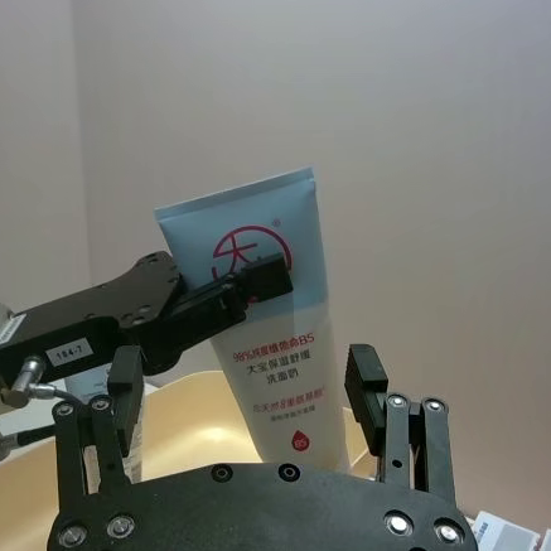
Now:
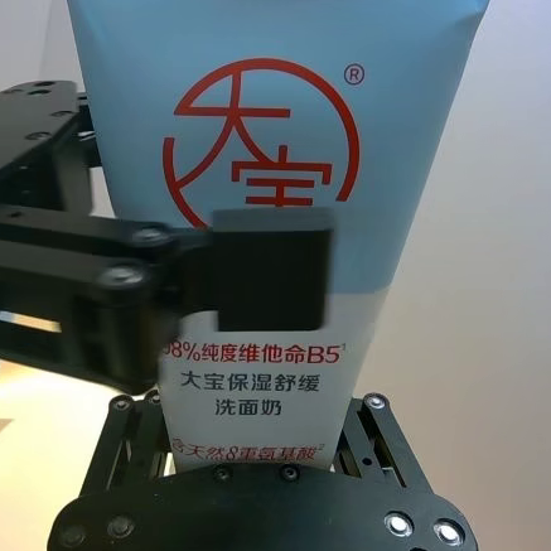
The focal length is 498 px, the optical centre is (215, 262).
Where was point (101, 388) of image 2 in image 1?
[216, 450]
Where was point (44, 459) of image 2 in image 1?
hidden
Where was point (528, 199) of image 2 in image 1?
[483, 185]
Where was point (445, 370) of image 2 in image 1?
[480, 330]
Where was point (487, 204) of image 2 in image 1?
[457, 199]
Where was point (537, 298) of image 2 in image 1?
[520, 251]
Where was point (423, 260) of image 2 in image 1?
[429, 254]
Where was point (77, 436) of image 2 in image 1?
hidden
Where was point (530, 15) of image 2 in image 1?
[431, 69]
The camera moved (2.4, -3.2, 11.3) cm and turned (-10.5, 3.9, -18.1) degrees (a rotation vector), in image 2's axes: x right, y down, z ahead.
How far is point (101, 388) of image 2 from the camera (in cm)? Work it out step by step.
Match in image 1: (216, 450)
Lens distortion: small
With the camera's turn undone = (216, 450) rotated by (10.5, -3.9, 18.1) degrees = (141, 340)
Parallax in y = 340 - 388 = -48 px
Pixels from centre = 340 - 262 = 78 px
Depth = (focal length × move down - pixels from centre × move ahead) / parallax = (498 × (-3.2) - 78 × 11.3) / (-48) = (-1593.6 - 881.4) / (-48) = -2475 / (-48) = 51.6 cm
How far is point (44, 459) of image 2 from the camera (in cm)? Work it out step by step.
Match in image 1: hidden, so can't triangulate
Depth ≈ 41.1 cm
